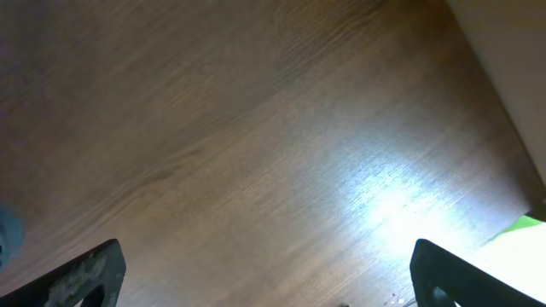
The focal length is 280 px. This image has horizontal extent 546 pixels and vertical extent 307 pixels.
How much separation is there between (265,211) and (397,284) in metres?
0.241

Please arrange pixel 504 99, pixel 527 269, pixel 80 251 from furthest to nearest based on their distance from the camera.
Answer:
pixel 527 269, pixel 504 99, pixel 80 251

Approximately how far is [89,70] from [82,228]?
0.201 meters

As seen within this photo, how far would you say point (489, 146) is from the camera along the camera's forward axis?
1.340 ft

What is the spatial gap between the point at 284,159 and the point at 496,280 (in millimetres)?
309

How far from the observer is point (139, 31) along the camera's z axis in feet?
1.075

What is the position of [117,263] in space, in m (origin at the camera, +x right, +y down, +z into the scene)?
(-0.050, 0.036, 0.090)

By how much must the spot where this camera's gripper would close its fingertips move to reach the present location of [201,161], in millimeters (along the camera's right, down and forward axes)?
(-89, -23, 266)

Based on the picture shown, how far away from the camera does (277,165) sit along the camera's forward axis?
14.69 inches

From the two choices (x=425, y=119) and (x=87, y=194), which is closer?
(x=87, y=194)

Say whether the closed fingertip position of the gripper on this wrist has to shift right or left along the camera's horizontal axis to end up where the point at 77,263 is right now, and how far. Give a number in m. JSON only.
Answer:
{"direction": "left", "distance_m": 0.052}

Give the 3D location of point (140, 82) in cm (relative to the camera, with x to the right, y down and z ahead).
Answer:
(-15.9, -8.6, 33.7)

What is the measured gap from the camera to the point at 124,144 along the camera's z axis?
0.345 meters

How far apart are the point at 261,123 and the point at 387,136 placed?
17.8 cm

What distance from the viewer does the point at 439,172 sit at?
15.94 inches

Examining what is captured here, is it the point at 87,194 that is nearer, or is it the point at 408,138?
the point at 87,194

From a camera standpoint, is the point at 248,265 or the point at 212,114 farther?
the point at 248,265

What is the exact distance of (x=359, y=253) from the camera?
40.8cm

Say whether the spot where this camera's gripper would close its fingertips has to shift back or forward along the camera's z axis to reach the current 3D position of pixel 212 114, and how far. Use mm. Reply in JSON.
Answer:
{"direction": "forward", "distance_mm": 258}

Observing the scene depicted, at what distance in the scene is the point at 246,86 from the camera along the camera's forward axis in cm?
35.2

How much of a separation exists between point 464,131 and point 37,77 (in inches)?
22.22

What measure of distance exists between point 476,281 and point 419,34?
38.8 cm

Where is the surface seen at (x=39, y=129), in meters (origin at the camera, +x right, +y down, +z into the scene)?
(-0.279, -0.028, 0.331)

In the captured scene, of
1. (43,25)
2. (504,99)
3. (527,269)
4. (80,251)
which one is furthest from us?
(527,269)

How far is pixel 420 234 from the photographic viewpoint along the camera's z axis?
1.364 feet

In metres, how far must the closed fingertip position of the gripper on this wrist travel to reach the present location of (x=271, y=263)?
0.324

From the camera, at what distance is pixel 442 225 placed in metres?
0.418
